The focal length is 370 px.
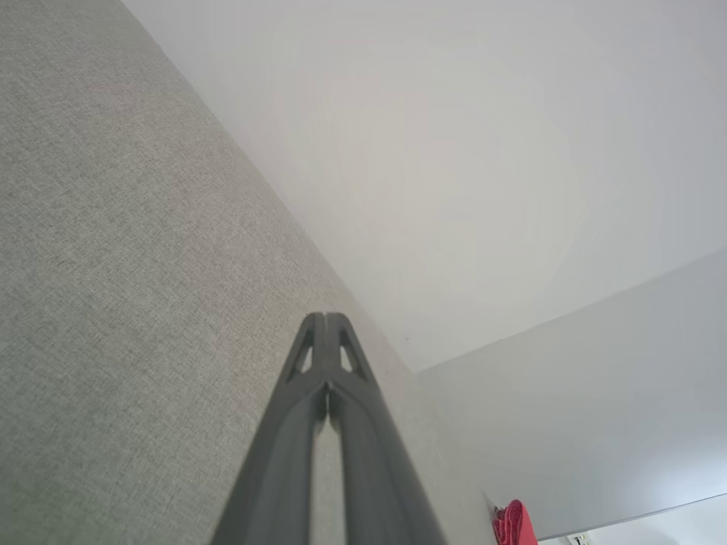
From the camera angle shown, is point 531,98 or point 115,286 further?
point 531,98

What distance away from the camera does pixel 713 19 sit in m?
0.44

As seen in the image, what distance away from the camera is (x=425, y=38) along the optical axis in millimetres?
455

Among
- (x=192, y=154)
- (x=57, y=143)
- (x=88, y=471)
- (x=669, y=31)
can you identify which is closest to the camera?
(x=88, y=471)

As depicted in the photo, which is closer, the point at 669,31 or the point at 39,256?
the point at 39,256

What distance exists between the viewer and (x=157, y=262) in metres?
0.21

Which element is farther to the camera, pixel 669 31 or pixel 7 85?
pixel 669 31

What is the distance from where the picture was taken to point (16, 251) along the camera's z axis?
148 millimetres

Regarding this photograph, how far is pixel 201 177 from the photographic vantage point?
302 millimetres

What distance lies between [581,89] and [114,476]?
0.60m

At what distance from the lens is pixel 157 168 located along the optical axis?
0.26m

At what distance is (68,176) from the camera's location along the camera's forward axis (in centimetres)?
18.8

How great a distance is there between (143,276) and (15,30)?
0.20 m

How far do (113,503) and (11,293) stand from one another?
97 millimetres

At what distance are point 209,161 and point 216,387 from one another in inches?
8.64

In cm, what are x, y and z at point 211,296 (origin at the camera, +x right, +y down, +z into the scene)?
(-10.0, 1.6, 23.7)

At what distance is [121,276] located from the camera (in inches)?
7.34

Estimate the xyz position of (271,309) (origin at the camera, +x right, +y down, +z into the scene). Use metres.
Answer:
(-0.073, 0.029, 0.289)

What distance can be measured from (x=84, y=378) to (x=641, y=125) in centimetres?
65.7

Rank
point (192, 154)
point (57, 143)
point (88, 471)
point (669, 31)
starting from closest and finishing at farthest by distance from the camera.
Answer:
point (88, 471) < point (57, 143) < point (192, 154) < point (669, 31)

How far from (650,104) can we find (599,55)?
103 mm

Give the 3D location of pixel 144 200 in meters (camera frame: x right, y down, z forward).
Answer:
(-0.143, -0.047, 0.228)

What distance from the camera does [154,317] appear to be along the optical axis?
0.630 ft
